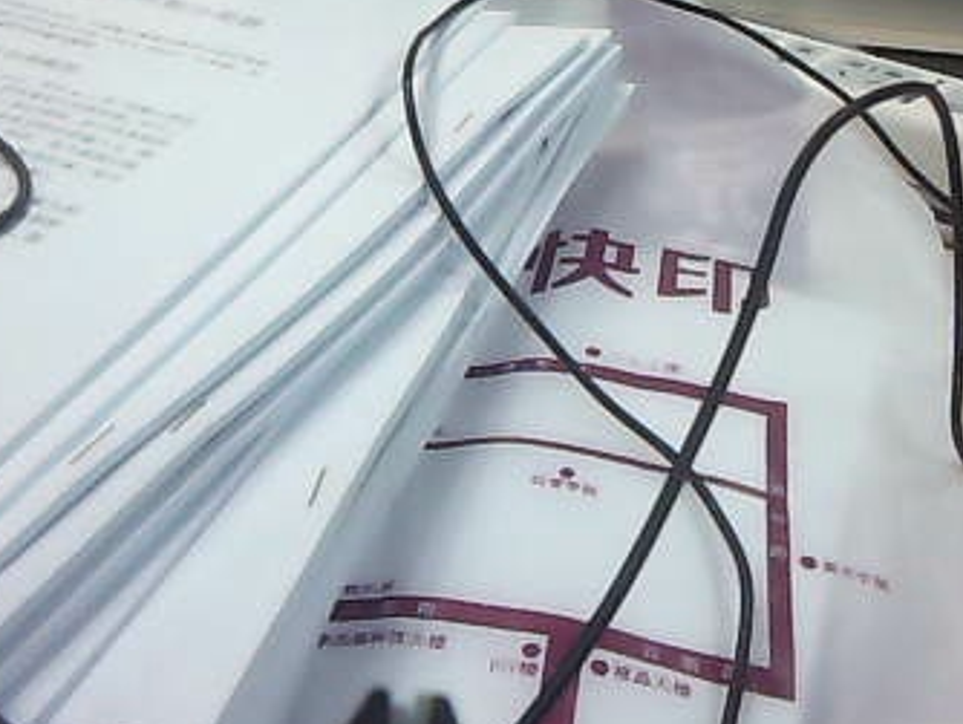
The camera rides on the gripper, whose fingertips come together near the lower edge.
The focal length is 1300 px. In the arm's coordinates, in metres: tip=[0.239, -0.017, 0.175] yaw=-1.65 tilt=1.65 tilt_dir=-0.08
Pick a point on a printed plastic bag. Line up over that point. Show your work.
Printed plastic bag: pixel (684, 506)
Where the gripper would land: below the picture
Gap right in the picture ≈ 0.048 m
Gap up in the picture ≈ 0.179 m
Picture right, in the arm's axes = (cos(yaw), sin(yaw)) = (cos(-1.65), sin(-1.65)) = (-0.079, -0.997)
Picture up, in the arm's axes = (-sin(yaw), cos(yaw)) = (0.997, -0.079)
Move = gap right × picture right + gap up × picture up = 0.048 × (-0.079, -0.997) + 0.179 × (0.997, -0.079) = (0.175, -0.062) m
Target = tip + move = (0.239, -0.017) + (0.175, -0.062) = (0.414, -0.079) m
Distance to move = √(0.175² + (-0.062)²) = 0.186 m
Lined up to begin with (within 0.02 m)? 0.186 ≥ 0.02, so no
